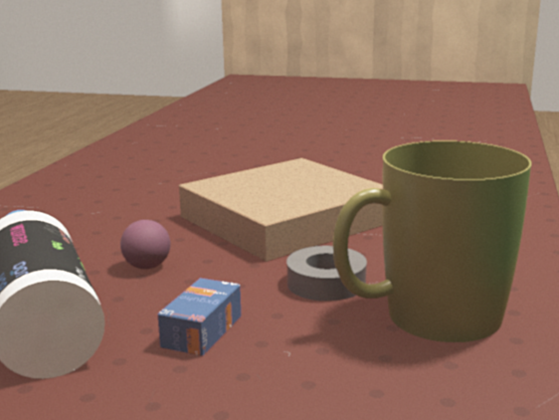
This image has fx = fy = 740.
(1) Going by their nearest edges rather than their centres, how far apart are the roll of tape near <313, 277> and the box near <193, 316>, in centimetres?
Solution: 5.2cm
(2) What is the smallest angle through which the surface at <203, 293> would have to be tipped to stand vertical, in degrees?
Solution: 90°
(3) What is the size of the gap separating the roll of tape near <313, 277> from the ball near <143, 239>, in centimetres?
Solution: 9.9cm
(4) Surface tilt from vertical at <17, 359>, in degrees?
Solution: 0°
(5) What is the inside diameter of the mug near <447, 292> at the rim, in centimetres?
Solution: 9.3cm
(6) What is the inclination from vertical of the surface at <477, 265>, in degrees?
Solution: 4°
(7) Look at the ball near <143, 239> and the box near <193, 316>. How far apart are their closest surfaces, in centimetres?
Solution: 7.4cm
